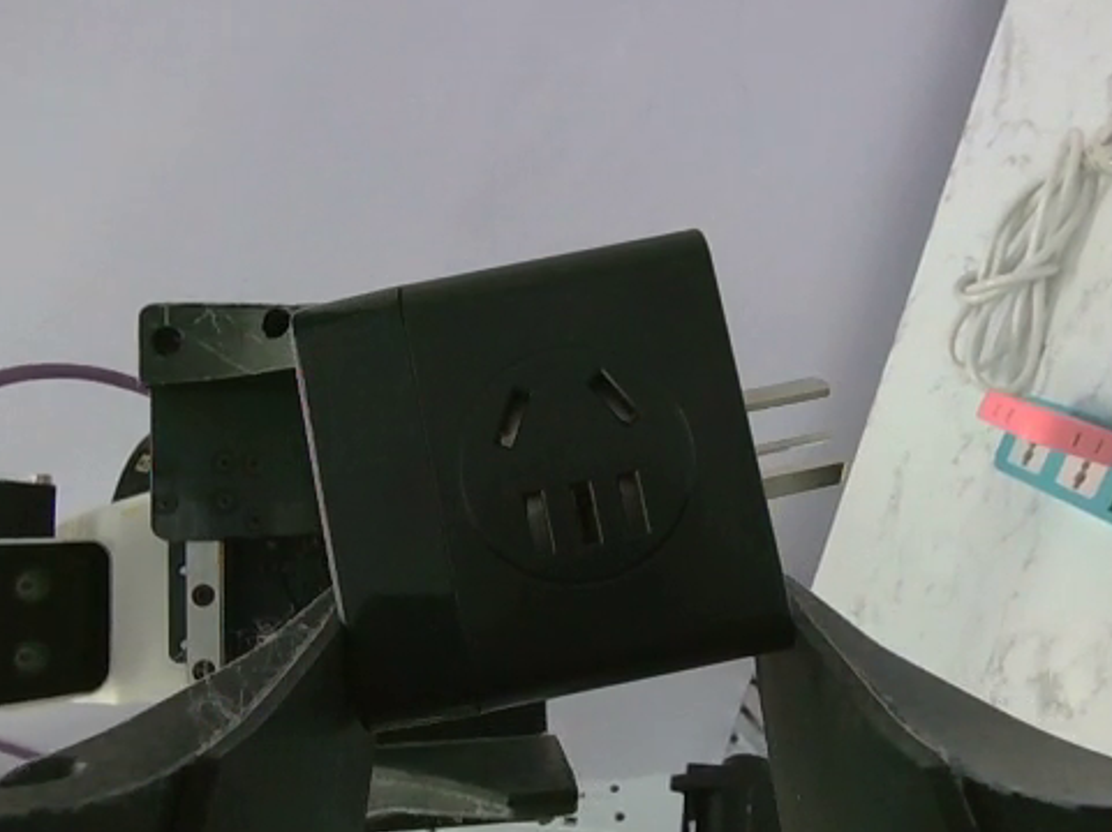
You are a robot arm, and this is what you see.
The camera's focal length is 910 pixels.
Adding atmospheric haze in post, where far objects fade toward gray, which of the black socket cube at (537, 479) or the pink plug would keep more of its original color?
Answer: the black socket cube
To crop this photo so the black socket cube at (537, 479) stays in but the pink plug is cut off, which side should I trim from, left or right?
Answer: right
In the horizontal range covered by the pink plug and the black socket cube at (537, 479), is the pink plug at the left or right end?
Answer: right
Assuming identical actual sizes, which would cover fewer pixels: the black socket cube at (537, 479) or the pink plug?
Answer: the pink plug
